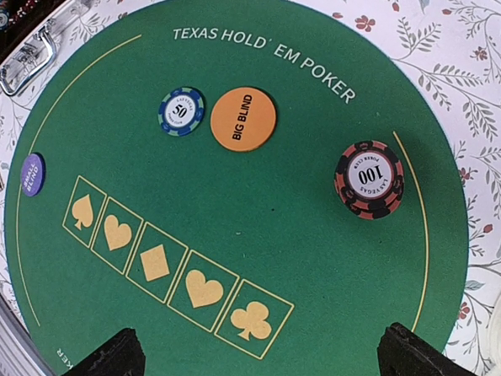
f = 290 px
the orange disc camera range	20.3 centimetres.
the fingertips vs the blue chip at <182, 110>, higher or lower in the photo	Lower.
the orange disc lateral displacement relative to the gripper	Left by 1.1 centimetres.
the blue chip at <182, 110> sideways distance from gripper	Left by 6.0 centimetres.
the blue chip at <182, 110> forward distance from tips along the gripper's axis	16.0 centimetres.
